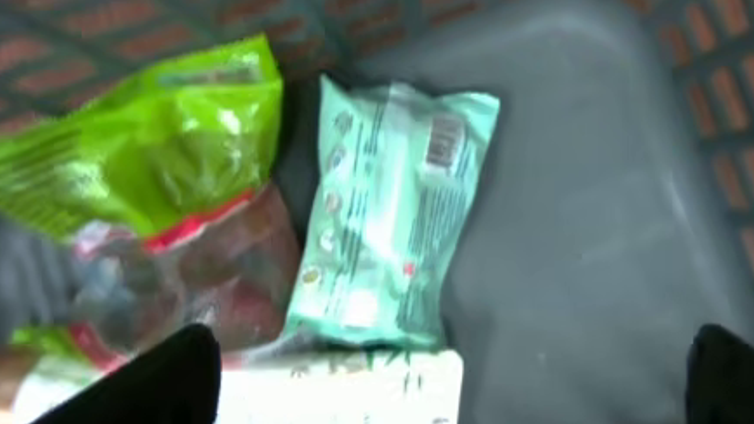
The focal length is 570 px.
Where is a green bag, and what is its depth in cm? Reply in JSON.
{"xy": [148, 157], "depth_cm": 23.1}
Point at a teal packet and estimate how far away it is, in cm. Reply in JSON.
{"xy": [402, 138], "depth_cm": 24.4}
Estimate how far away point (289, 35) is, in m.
0.222
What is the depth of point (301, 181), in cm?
28.4
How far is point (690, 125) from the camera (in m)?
0.272
